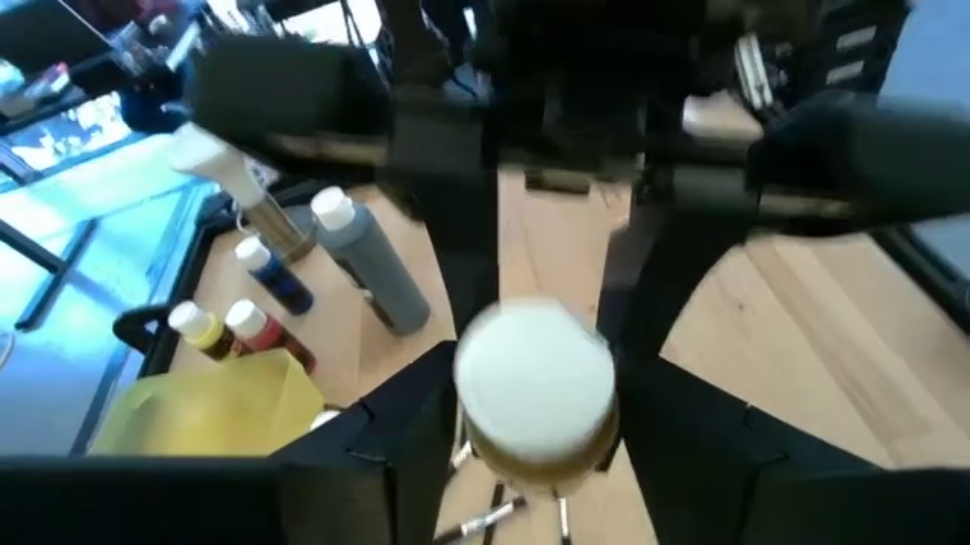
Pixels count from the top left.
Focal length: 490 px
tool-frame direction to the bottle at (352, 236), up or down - Down.
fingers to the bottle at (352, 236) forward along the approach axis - 28.1 cm.
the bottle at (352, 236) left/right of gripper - Left.
